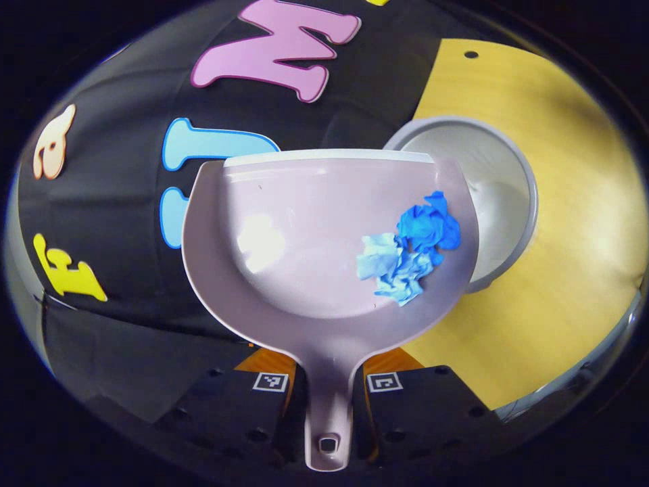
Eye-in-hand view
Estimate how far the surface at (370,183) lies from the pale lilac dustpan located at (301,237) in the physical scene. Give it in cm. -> 6.3 cm
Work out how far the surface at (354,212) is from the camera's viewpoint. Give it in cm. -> 14.3 cm
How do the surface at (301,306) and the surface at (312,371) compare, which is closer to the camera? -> The surface at (312,371)
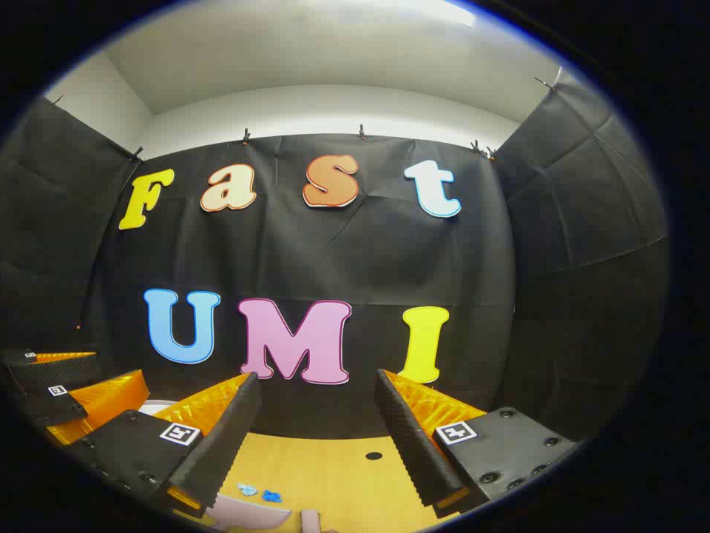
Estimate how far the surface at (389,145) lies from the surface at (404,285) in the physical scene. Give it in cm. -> 76.1 cm
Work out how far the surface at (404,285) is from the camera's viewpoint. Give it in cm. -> 88.4 cm
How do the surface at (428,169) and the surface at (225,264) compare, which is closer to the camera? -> The surface at (225,264)
